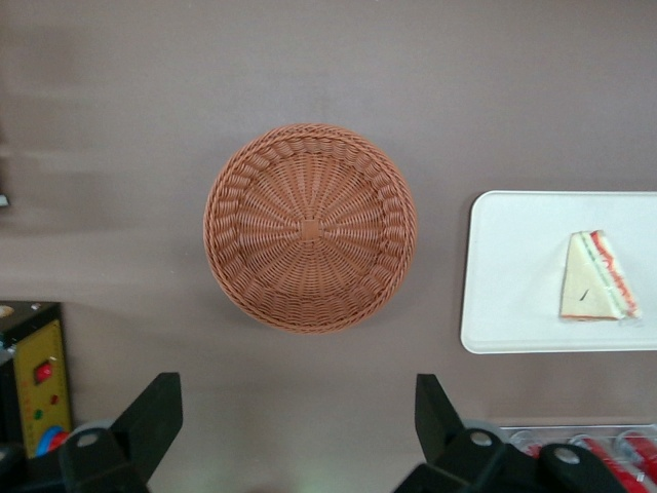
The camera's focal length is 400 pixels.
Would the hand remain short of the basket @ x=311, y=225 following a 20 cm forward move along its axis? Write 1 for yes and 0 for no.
1
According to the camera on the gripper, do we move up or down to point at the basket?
In this camera frame, the fingers aim at the basket once they move up.
